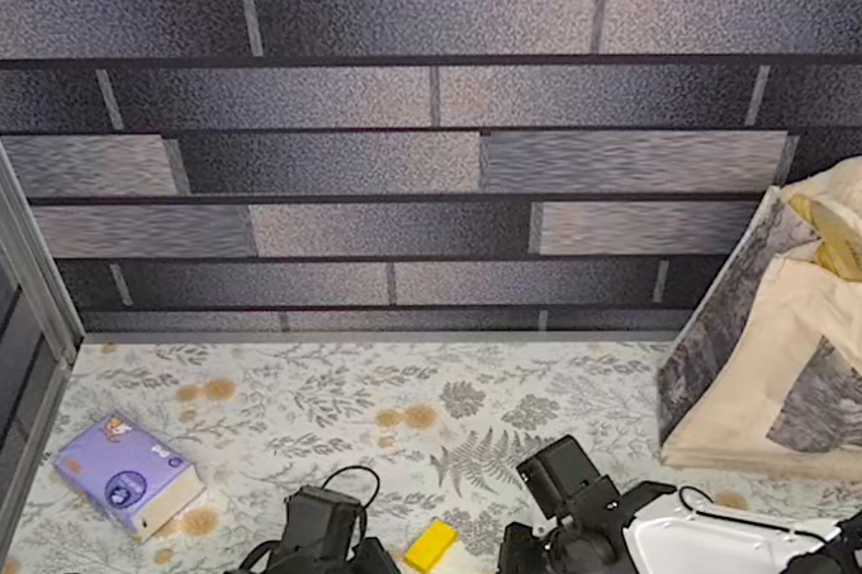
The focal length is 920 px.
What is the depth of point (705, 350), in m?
1.11
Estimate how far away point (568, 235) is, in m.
1.16
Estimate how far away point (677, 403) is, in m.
1.13
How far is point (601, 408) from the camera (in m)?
1.16
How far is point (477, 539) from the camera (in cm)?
103.9
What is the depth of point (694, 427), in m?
1.06
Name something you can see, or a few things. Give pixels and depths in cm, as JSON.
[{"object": "canvas tote bag", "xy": [849, 318], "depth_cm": 88.9}]
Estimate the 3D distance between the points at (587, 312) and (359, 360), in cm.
31.8
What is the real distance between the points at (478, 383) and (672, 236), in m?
0.31
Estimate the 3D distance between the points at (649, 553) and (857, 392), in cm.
33.0
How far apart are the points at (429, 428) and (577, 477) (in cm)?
36.1
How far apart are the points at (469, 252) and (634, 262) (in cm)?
21.5
